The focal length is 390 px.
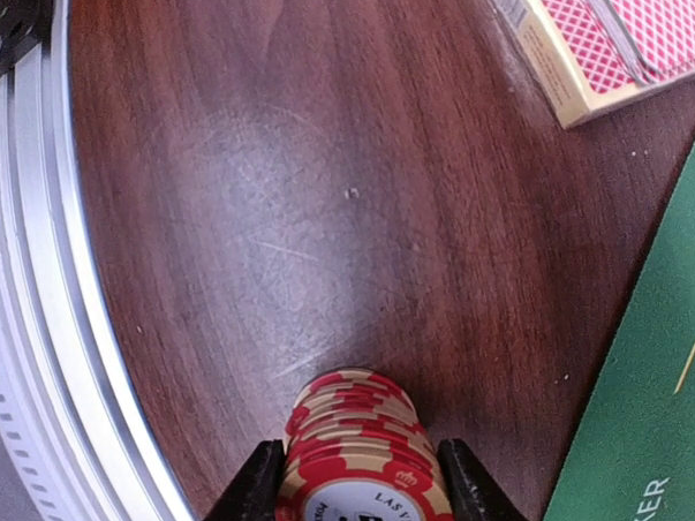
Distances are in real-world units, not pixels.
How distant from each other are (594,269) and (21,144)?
9.13 inches

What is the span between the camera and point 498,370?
108 mm

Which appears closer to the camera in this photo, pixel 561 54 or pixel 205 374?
pixel 561 54

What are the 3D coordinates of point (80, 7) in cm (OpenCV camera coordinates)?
(-12.2, -11.3, 12.2)

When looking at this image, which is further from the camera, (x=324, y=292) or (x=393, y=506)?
(x=324, y=292)

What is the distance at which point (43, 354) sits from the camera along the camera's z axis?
0.444 feet

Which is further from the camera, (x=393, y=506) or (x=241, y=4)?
(x=241, y=4)

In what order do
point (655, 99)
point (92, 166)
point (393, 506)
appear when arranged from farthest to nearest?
1. point (92, 166)
2. point (655, 99)
3. point (393, 506)

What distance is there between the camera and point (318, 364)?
0.12 m

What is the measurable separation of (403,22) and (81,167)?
5.07 inches

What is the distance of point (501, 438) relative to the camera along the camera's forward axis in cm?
11.0

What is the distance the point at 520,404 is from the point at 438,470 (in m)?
0.05

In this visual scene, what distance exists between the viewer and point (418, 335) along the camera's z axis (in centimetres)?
11.1

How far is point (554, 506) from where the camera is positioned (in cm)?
10.7

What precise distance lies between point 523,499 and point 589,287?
0.08 m

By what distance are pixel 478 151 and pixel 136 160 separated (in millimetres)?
113

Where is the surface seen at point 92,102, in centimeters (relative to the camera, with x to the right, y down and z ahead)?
(-10.1, -6.2, 12.3)

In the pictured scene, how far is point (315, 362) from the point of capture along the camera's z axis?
11.7 centimetres

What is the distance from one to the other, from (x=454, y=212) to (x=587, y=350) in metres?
0.06

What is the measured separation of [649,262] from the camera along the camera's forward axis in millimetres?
96

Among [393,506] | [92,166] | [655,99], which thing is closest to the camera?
[393,506]

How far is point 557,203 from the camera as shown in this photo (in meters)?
0.10

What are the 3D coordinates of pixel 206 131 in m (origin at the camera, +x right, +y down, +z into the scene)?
(-0.046, -0.041, 0.116)
